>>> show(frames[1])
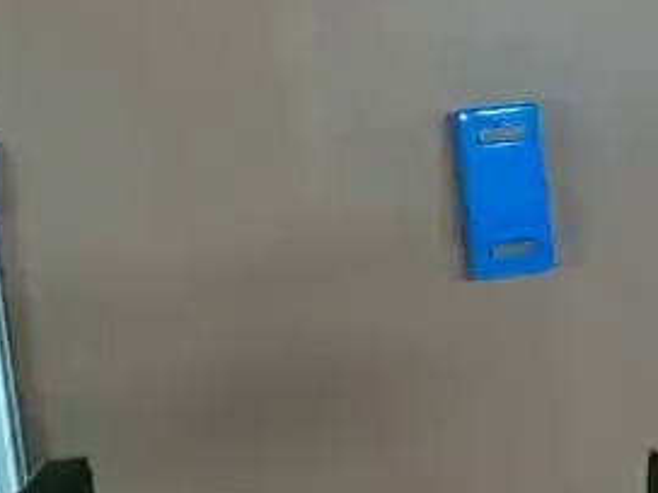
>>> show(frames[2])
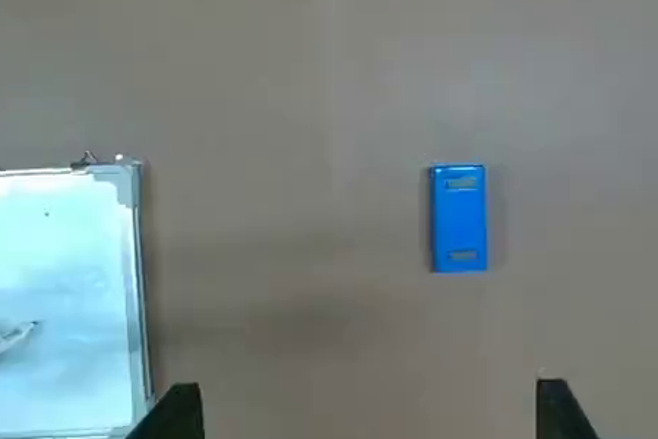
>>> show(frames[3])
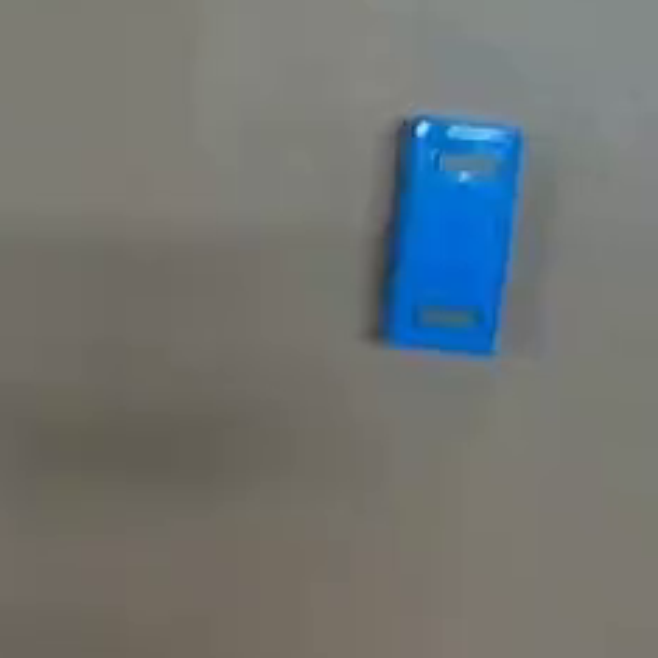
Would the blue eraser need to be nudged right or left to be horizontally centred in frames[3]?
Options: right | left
left
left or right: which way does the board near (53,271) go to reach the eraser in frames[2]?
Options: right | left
right
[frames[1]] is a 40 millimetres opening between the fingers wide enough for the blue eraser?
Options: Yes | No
No
